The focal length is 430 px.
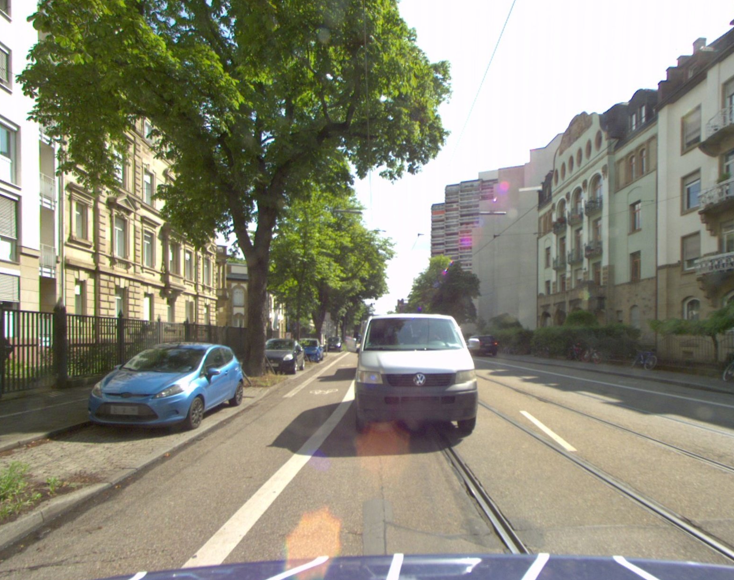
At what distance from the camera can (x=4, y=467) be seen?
18.8 feet

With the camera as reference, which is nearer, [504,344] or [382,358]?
[382,358]

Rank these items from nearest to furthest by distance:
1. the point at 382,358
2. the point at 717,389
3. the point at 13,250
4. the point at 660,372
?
the point at 382,358 → the point at 717,389 → the point at 660,372 → the point at 13,250

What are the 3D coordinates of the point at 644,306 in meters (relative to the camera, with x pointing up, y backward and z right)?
(-1.10, -27.31, 18.60)

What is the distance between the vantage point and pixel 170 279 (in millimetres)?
30247

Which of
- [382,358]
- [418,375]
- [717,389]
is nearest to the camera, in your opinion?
[418,375]

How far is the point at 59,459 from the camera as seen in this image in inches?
242

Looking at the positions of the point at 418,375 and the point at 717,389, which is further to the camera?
the point at 717,389

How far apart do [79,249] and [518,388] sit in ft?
68.6

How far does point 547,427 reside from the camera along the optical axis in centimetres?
721

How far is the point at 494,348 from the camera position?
108ft

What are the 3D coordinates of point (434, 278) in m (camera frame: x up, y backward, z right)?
(1.62, -73.69, 12.01)

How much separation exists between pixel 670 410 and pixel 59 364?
48.8 ft

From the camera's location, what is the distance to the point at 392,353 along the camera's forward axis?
793 centimetres

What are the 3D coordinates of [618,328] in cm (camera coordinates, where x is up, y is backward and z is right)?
(-245, -2543, 1573)

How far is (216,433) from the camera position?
311 inches

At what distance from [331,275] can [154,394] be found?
18.0 metres

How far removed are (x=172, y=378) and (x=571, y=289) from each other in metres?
32.7

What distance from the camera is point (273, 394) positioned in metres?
12.6

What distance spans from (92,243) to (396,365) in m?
22.0

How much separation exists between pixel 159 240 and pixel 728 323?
30723mm

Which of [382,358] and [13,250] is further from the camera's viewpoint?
[13,250]

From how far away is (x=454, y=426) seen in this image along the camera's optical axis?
5.78 meters
